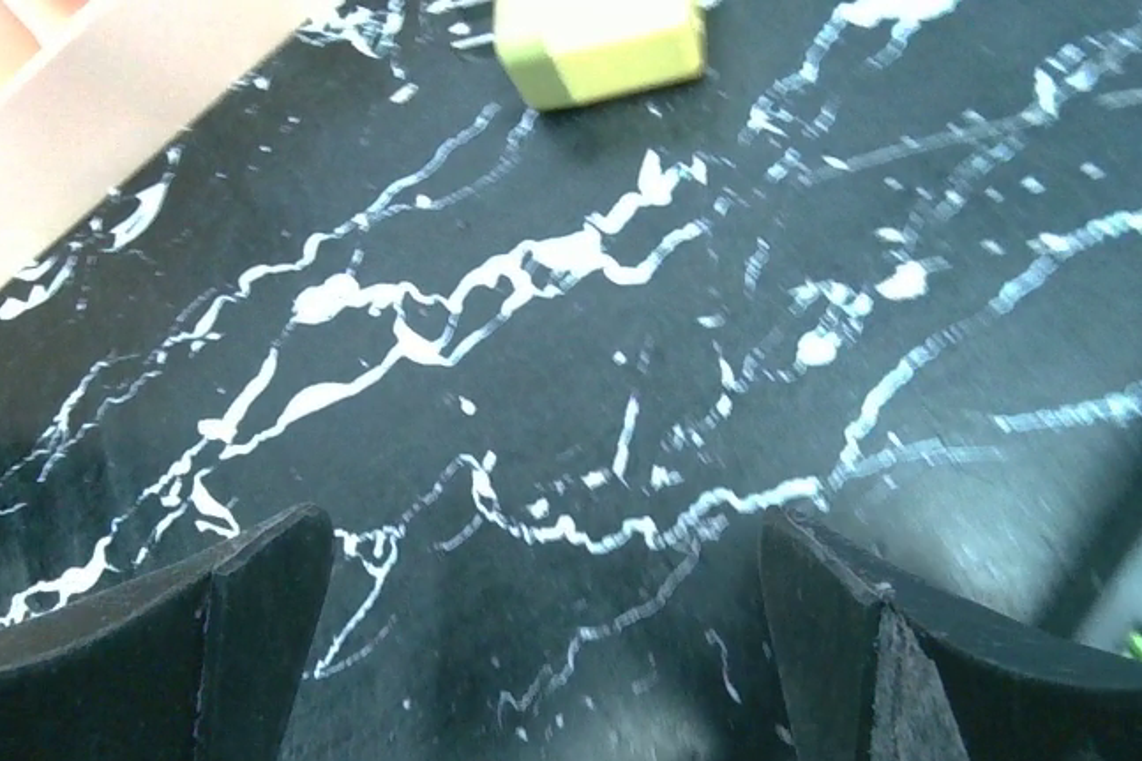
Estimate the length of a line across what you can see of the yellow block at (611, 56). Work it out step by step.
Real span ≈ 4.8 cm
Endpoints: (498, 56), (705, 56)
Span in pixels = 705 - 498 = 207 px
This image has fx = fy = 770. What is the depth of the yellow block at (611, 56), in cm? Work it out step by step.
Depth = focal length · real span / span in pixels = 770 · 4.8 / 207 = 17.9 cm
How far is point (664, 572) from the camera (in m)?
0.161
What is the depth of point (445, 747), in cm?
17.0
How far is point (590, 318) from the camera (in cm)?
18.1
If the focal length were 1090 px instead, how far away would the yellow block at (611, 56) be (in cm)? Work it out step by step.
Depth = focal length · real span / span in pixels = 1090 · 4.8 / 207 = 25.3 cm
